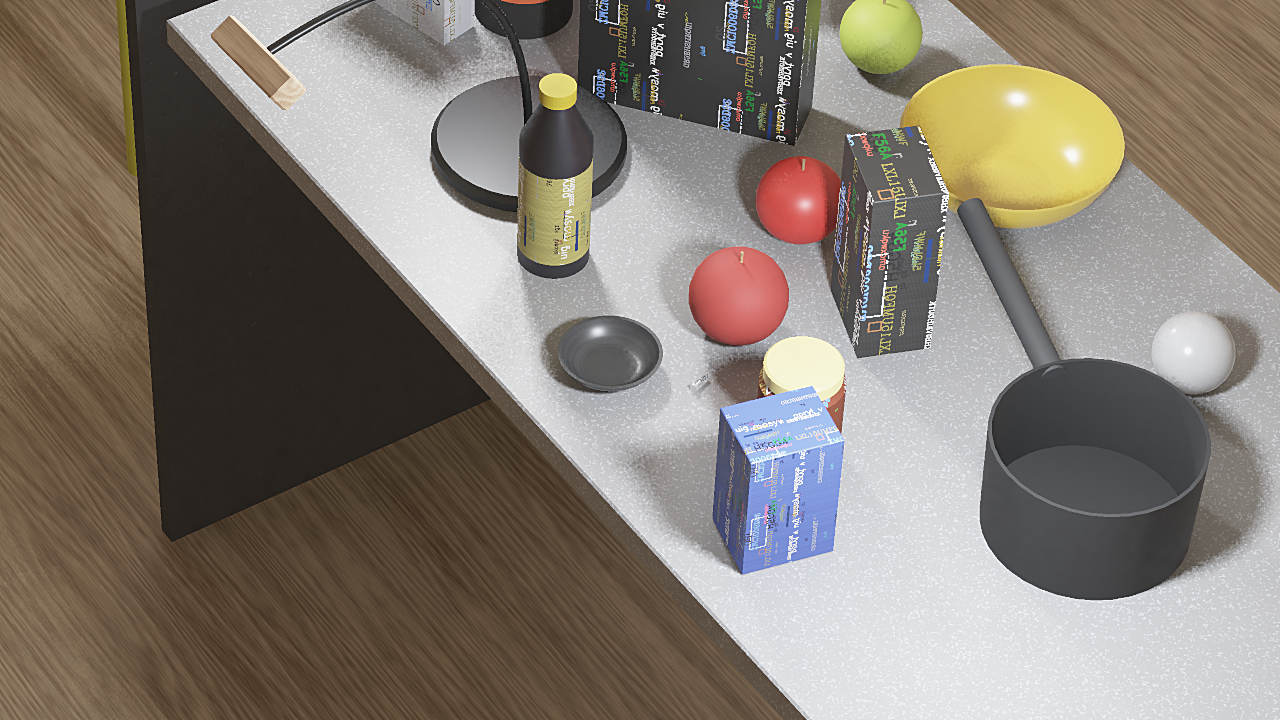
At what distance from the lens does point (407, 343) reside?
4001 mm

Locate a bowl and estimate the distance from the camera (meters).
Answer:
(1018, 141), 3.383 meters

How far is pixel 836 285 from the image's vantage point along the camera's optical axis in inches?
127.11

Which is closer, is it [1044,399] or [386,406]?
[1044,399]

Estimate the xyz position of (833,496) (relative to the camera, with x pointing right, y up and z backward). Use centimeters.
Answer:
(14.7, -10.3, -299.6)

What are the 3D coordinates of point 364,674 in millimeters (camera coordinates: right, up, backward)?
(-269, -307, -3859)

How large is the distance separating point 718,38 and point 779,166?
0.14 meters

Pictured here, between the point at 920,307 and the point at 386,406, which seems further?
the point at 386,406

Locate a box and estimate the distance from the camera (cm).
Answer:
[777,479], 295.8 cm

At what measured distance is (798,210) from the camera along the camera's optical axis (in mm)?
3243

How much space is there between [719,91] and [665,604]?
2.448ft

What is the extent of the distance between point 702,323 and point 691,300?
2.1 centimetres

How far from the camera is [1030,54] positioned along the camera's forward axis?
4.57m

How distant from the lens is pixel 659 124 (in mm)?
3393

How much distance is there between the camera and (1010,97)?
3.39 m

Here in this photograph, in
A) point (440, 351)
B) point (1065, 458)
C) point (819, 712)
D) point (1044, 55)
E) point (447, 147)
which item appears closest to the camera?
point (819, 712)

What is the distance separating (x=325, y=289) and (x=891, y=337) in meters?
0.86

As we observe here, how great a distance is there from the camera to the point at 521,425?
3.16 metres

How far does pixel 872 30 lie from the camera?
340.5 centimetres
